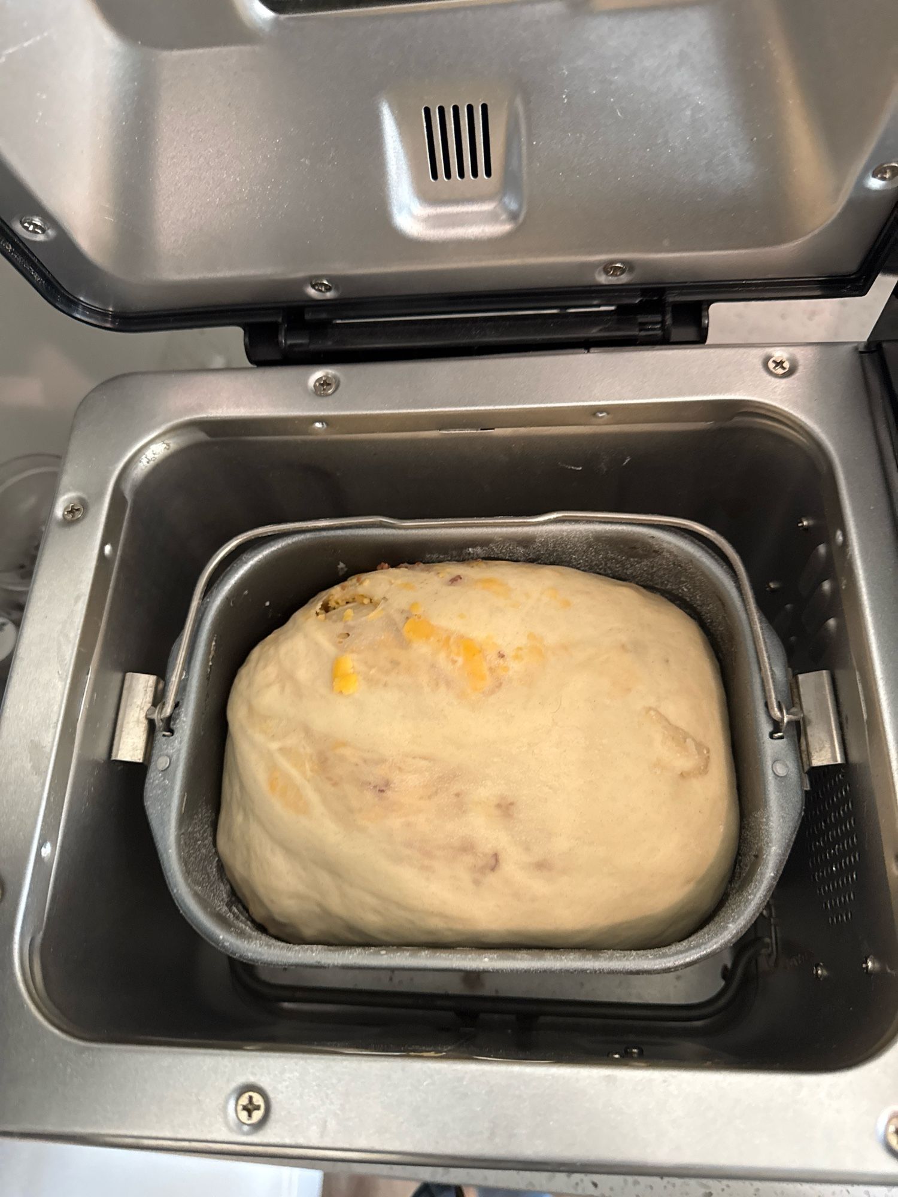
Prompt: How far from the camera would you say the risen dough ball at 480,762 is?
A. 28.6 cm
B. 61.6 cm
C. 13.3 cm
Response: A

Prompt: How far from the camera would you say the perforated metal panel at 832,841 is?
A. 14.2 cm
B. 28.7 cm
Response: B

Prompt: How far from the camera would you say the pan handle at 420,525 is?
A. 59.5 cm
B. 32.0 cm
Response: B

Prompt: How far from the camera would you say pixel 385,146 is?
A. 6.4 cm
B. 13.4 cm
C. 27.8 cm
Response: C

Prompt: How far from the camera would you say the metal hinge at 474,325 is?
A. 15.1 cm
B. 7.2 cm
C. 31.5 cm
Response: C

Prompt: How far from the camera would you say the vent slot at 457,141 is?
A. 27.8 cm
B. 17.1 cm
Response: A

